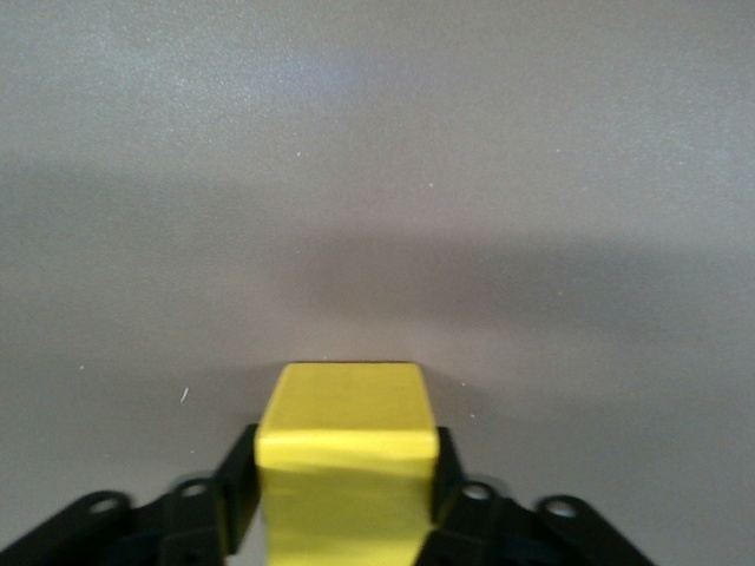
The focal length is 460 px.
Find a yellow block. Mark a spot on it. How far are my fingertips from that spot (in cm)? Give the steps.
Where the fingertips would meet: pixel (350, 451), depth: about 16.4 cm
Yellow block: pixel (347, 439), depth: about 12.4 cm
Ahead = object depth - fingertip depth = 12.4 - 16.4 = -4.0 cm
Right of the fingertips: about 0.2 cm
Down from the fingertips: about -1.8 cm
Distance = sqrt(ahead^2 + right^2 + down^2) = sqrt((-4.0)^2 + 0.2^2 + (-1.8)^2) = 4.4 cm
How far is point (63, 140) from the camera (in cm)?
15.0
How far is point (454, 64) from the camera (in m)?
0.14
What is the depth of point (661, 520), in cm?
18.8
